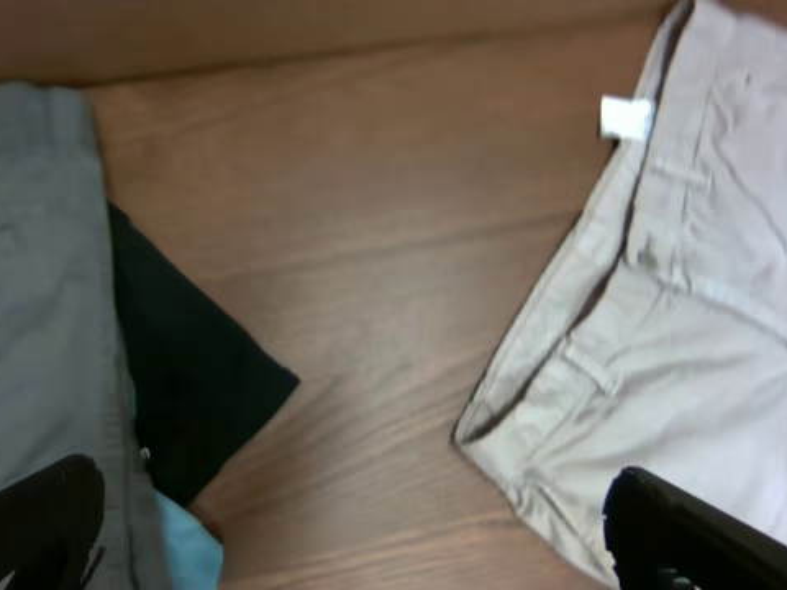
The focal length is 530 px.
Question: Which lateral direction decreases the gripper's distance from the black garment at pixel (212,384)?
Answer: left

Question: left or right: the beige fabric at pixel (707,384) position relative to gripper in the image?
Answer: right

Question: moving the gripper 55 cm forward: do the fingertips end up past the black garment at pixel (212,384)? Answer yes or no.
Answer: yes

